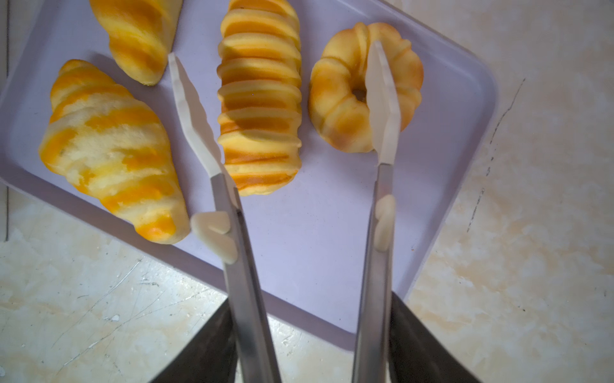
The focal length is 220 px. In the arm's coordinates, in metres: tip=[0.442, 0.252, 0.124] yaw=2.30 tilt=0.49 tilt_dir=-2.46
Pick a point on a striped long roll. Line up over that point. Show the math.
Striped long roll: pixel (105, 145)
Going straight down, the gripper lands at: (307, 249)
Gap right in the image ≈ -0.148 m
Gap up in the image ≈ 0.079 m
Image right, in the arm's axes = (cos(yaw), sin(yaw)) = (cos(2.30), sin(2.30)) = (-0.666, 0.746)
Image up, in the arm's axes = (-sin(yaw), cos(yaw)) = (-0.746, -0.666)
Move = gap right × image right + gap up × image up = -0.148 × (-0.666, 0.746) + 0.079 × (-0.746, -0.666) = (0.040, -0.163) m
Goal = tip + move = (0.442, 0.252) + (0.040, -0.163) = (0.482, 0.089) m
Distance to move = √(0.040² + (-0.163)²) = 0.168 m
Lined up before the move (within 0.02 m)? 0.168 ≥ 0.02, so no
